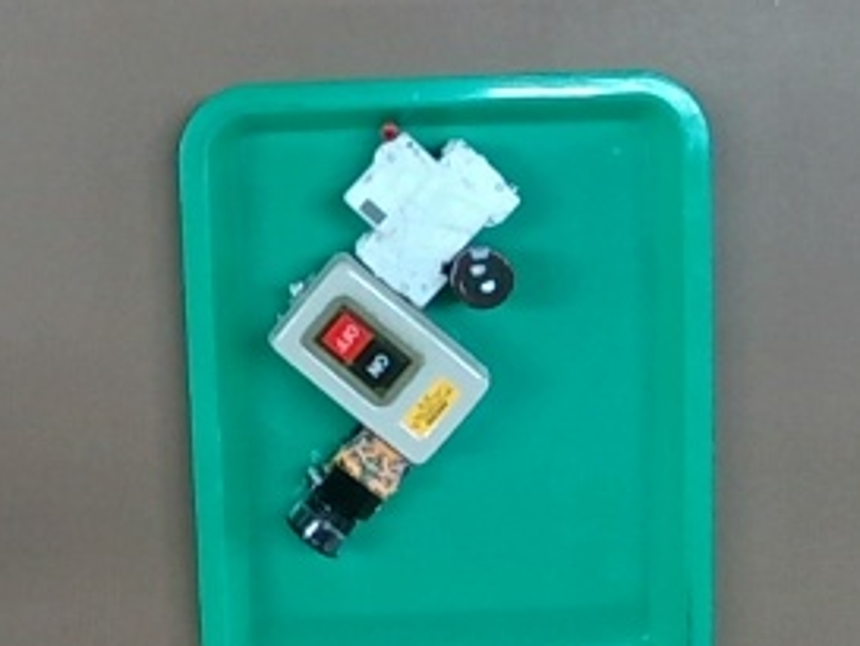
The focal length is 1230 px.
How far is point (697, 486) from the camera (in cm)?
62.4
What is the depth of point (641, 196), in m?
0.63
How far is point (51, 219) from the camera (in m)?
0.63
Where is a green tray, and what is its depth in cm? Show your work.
Location: (533, 571)
Opposite edges: (194, 407), (711, 390)
Apparent size = sqrt((711 - 194)^2 + (407 - 390)^2) = 517 px
Actual size: about 26.1 cm
Distance = focal length * actual size / apparent size = 1230 * 26.1 / 517 = 62.1 cm
